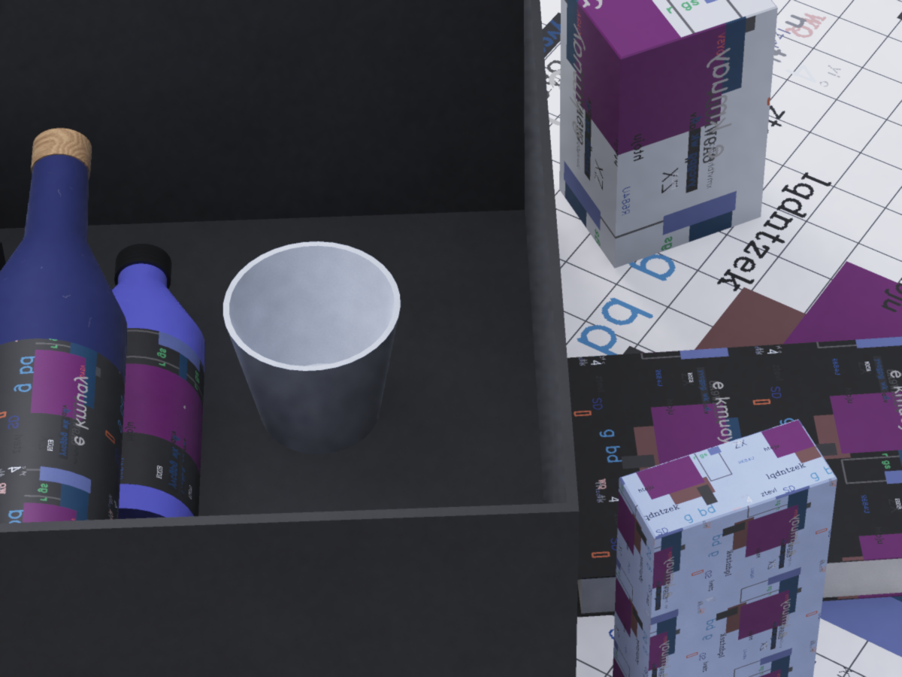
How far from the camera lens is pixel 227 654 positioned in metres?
1.229

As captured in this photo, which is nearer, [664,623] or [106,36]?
[664,623]

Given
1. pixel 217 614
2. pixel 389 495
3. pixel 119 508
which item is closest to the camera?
pixel 217 614

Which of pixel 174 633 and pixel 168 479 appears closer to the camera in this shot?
pixel 174 633

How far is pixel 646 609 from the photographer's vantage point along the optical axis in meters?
1.249

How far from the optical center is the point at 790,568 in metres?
1.262

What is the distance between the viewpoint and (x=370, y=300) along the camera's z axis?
1470 millimetres

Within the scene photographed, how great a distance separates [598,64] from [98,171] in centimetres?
28.7

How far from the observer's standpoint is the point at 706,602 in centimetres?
125.5

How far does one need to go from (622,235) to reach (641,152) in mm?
59

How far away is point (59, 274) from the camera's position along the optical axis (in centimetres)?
136.6

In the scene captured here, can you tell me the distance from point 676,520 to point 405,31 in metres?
0.388

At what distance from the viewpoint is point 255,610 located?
3.960ft

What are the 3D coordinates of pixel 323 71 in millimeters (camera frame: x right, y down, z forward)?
(-68, -142, 1512)

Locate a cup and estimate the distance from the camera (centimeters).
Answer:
[311, 328], 149.7 centimeters

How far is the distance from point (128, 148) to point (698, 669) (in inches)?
18.22

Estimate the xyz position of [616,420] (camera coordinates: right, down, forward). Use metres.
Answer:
(0.084, 0.042, 1.447)

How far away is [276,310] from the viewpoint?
148.1 cm
